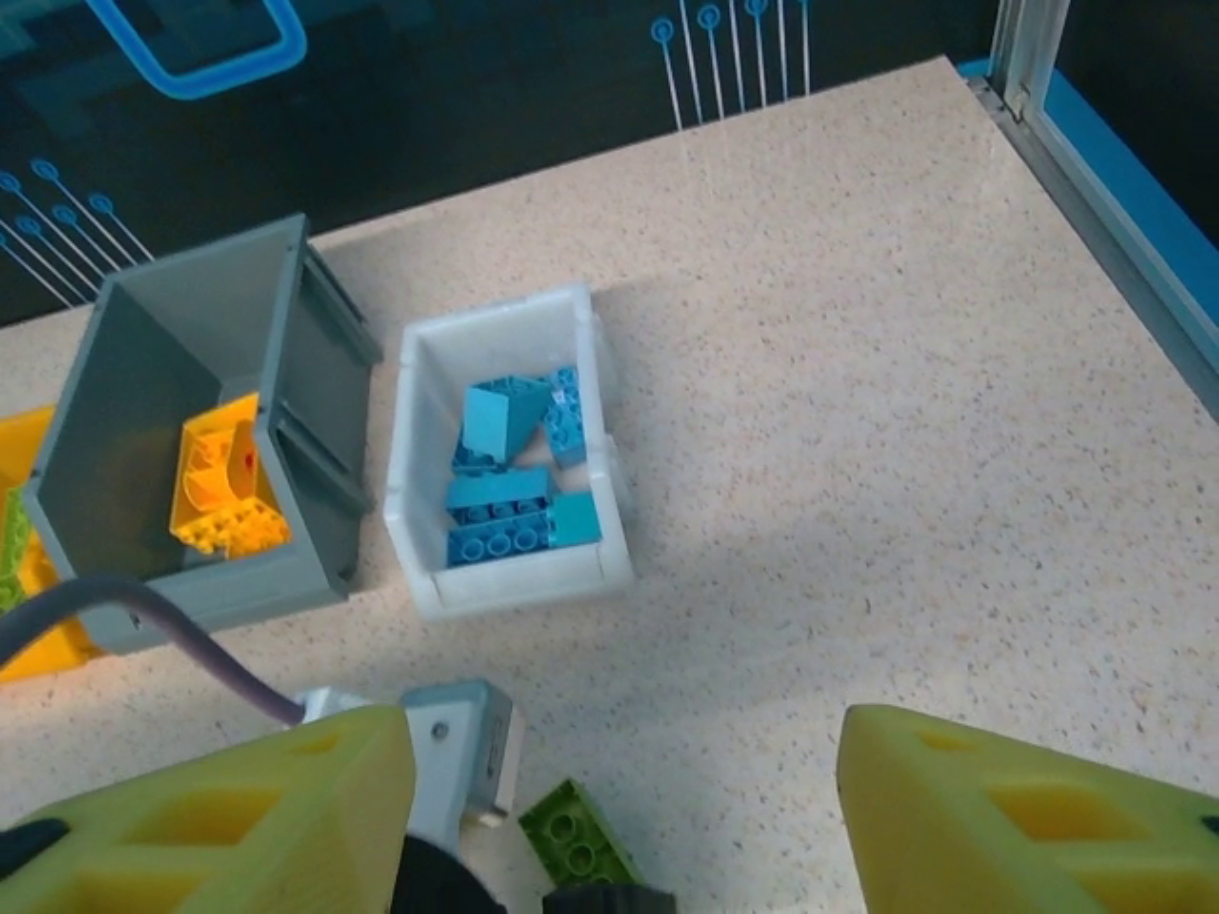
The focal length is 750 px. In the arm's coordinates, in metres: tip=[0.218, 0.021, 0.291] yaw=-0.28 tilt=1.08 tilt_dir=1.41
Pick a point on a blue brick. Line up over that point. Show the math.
Blue brick: pixel (505, 537)
Spot straight below the gripper: (771, 909)
Offset right in the image ≈ -0.126 m
Offset up in the image ≈ 0.185 m
Image right, in the arm's axes = (cos(yaw), sin(yaw)) = (cos(-0.28), sin(-0.28)) = (0.961, -0.276)
Image up, in the arm's axes = (-sin(yaw), cos(yaw)) = (0.276, 0.961)
Move = offset right * image right + offset up * image up = -0.126 * (0.961, -0.276) + 0.185 * (0.276, 0.961) = (-0.070, 0.213) m
Target = tip + move = (0.218, 0.021) + (-0.070, 0.213) = (0.148, 0.234) m
Length of the move = sqrt((-0.070)^2 + 0.213^2) = 0.224 m
Lined up before moving (within 0.02 m)? 0.224 >= 0.02, so no
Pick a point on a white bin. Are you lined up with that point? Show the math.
White bin: pixel (536, 334)
Spot straight below the gripper: (771, 909)
Offset right in the image ≈ -0.102 m
Offset up in the image ≈ 0.309 m
Image right, in the arm's axes = (cos(yaw), sin(yaw)) = (cos(-0.28), sin(-0.28)) = (0.961, -0.276)
Image up, in the arm's axes = (-sin(yaw), cos(yaw)) = (0.276, 0.961)
Move = offset right * image right + offset up * image up = -0.102 * (0.961, -0.276) + 0.309 * (0.276, 0.961) = (-0.013, 0.325) m
Target = tip + move = (0.218, 0.021) + (-0.013, 0.325) = (0.205, 0.346) m
Length of the move = sqrt((-0.013)^2 + 0.325^2) = 0.325 m
Lined up (within 0.02 m)? 0.325 >= 0.02, so no
